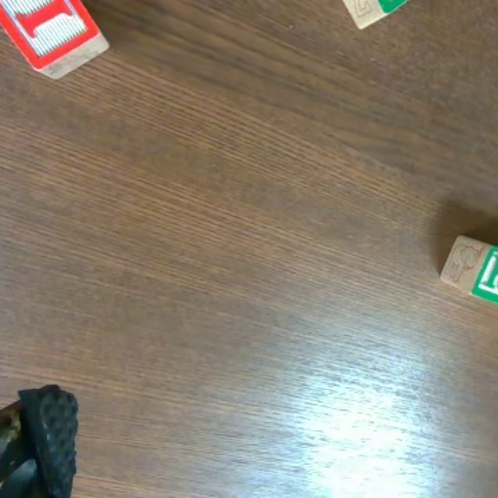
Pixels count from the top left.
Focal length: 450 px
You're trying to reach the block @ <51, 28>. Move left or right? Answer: Left.
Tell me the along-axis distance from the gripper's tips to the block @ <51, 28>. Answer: 12.0 centimetres.
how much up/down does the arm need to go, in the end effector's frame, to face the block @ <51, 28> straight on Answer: Up by 7.4 centimetres.
